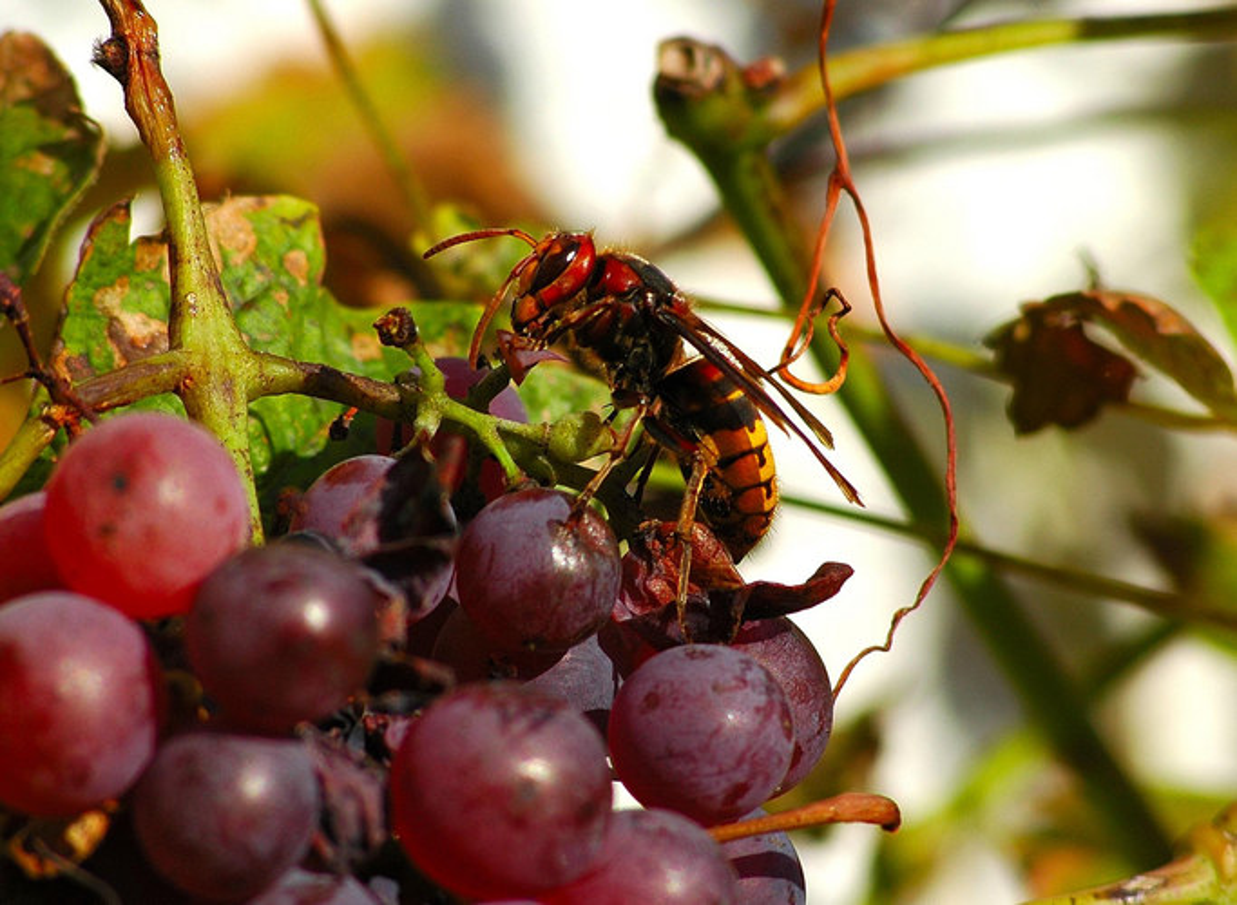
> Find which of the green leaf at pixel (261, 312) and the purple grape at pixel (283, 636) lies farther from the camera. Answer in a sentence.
Checking the green leaf at pixel (261, 312) against the purple grape at pixel (283, 636), the farther from the camera turns out to be the green leaf.
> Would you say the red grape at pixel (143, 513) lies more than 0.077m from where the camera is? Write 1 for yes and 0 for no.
1
